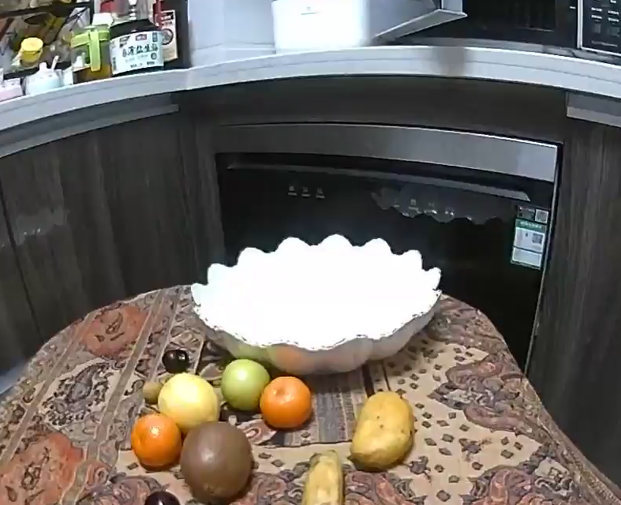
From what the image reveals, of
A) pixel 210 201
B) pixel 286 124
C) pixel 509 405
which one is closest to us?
pixel 509 405

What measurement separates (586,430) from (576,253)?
0.957ft

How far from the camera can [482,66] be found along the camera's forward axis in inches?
22.09

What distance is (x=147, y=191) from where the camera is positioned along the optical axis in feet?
2.753

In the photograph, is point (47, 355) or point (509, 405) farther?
point (47, 355)

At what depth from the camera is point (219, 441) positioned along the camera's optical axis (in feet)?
1.130

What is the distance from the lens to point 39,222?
26.23 inches

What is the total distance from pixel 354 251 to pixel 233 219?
1.088 ft

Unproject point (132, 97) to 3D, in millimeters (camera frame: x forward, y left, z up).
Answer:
(752, 292, 273)

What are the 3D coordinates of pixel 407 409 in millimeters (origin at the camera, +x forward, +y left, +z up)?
(385, -81, -129)

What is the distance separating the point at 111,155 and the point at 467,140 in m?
0.549

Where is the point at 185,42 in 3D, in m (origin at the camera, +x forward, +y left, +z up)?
(1.019, 0.283, 0.494)

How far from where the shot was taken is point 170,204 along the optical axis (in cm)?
89.0

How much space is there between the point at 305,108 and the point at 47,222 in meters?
0.433

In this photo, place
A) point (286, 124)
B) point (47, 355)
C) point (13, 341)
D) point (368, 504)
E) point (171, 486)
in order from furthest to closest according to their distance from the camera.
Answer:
1. point (286, 124)
2. point (13, 341)
3. point (47, 355)
4. point (171, 486)
5. point (368, 504)

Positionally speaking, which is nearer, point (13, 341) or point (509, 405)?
point (509, 405)

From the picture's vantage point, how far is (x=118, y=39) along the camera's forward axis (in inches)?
32.43

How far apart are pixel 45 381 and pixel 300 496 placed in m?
0.365

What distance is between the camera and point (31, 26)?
3.085ft

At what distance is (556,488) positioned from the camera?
12.40 inches

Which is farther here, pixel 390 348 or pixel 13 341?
pixel 13 341

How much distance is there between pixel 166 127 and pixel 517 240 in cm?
61.9

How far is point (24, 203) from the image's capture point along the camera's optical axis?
64.0 centimetres
